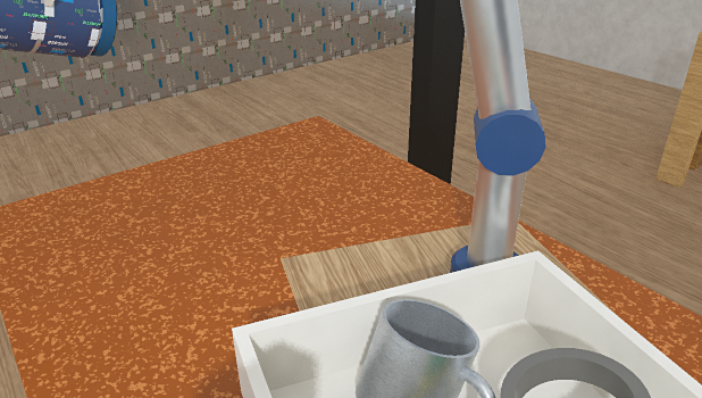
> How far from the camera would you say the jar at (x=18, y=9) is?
52.0 cm
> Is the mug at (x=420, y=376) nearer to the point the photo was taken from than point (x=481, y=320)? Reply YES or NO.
YES
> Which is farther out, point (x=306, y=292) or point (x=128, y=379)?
point (x=306, y=292)
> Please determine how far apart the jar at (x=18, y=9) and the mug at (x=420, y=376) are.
47.0 cm
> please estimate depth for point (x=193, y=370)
54.0 cm
